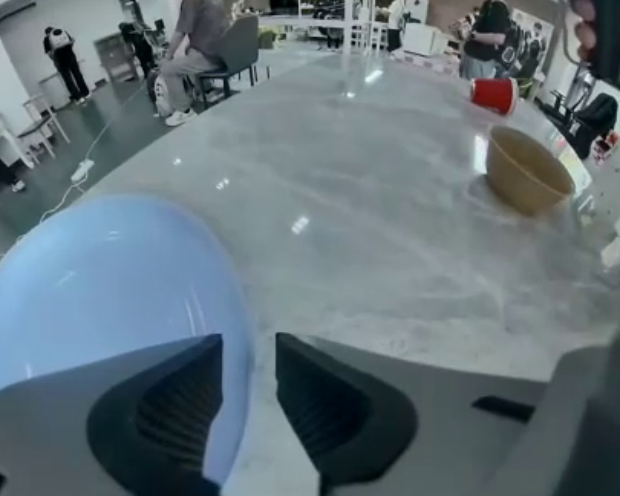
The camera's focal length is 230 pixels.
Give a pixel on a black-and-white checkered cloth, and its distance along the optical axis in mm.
no black-and-white checkered cloth visible
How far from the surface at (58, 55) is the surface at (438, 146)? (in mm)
5248
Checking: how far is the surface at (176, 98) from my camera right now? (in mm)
1487
